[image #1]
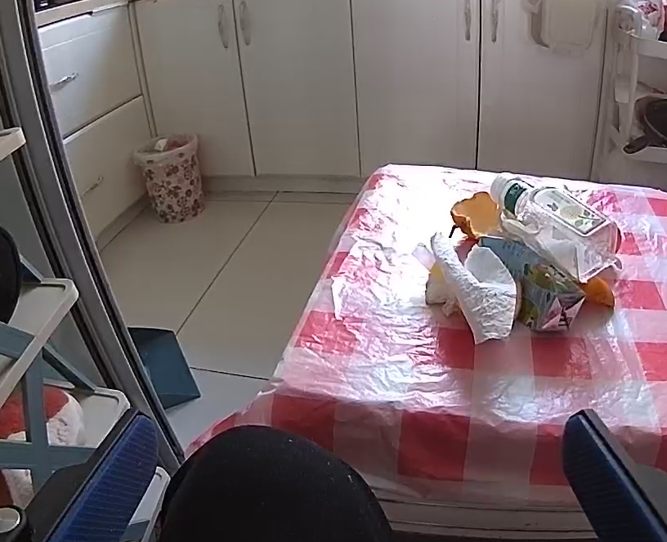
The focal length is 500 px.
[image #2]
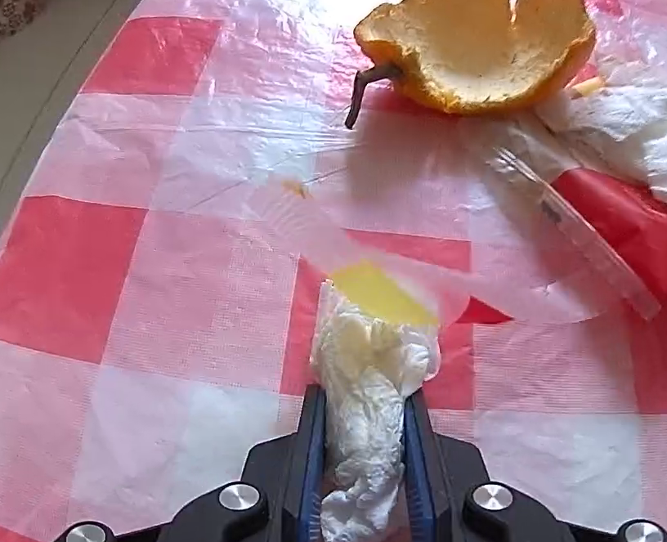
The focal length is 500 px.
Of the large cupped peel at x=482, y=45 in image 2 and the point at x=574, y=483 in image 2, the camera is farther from the large cupped peel at x=482, y=45 in image 2.
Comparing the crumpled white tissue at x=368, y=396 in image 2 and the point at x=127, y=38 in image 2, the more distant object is the point at x=127, y=38 in image 2.
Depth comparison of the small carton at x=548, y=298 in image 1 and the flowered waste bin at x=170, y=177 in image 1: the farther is the flowered waste bin.
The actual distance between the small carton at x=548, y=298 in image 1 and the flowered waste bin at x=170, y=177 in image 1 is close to 136.3 cm.
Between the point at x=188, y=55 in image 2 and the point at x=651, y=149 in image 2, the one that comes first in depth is the point at x=651, y=149 in image 2.
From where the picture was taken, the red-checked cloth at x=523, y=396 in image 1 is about 38.7 cm away.
